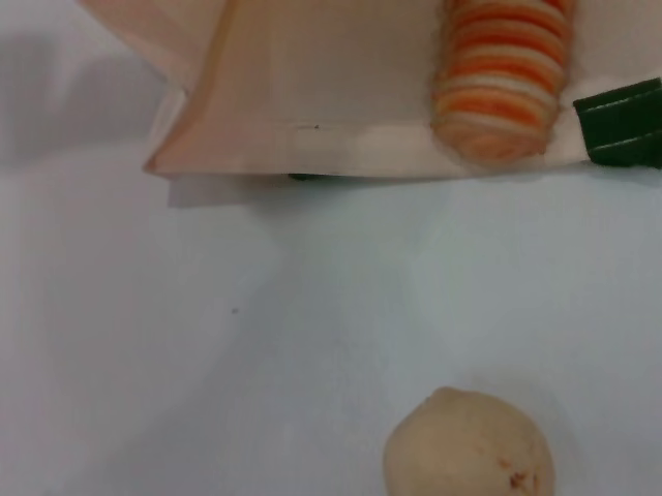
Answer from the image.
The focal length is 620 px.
(1) From the camera's point of view, is the spot at pixel [543, 61] or the spot at pixel [149, 216] farther away? Reply in plain English.
Solution: The spot at pixel [149, 216], it's more distant.
(2) the depth at the spot at pixel [450, 248]? Reply in plain English.
Solution: Somewhere near 29.9 centimetres.
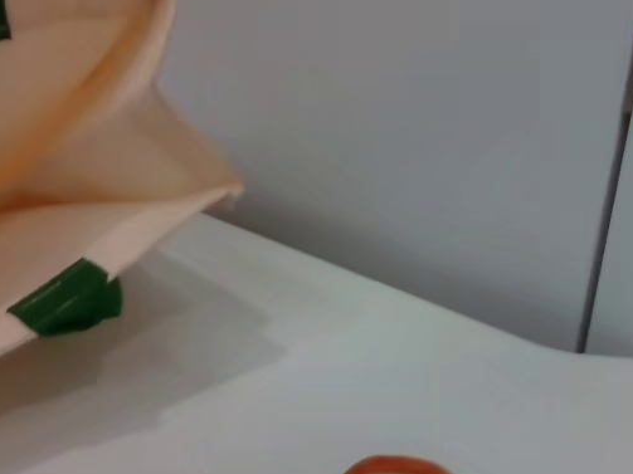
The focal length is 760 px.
(3) From the camera's point of view, is the spot at pixel [350, 418] or the spot at pixel [196, 303] farther away? Reply in plain English.
Solution: The spot at pixel [196, 303], it's more distant.
(4) the depth at the spot at pixel [25, 353]? Reply in plain English.
Solution: Somewhere near 38.7 centimetres.
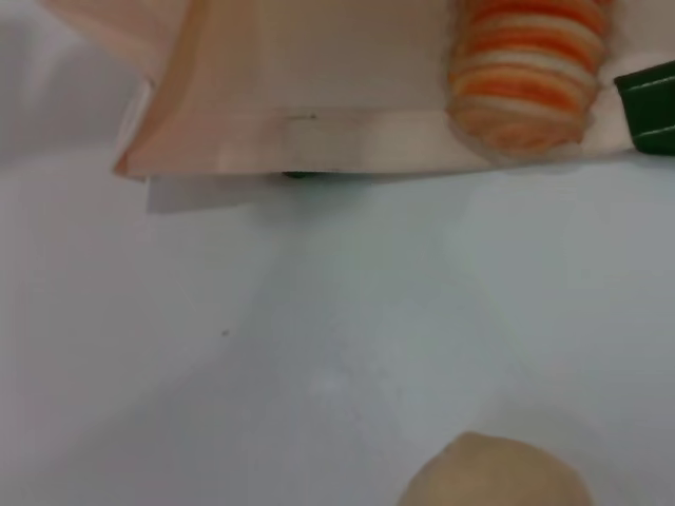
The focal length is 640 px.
(5) the depth at the spot at pixel [37, 305]? Reply in plain English.
Solution: Somewhere near 28.4 centimetres.
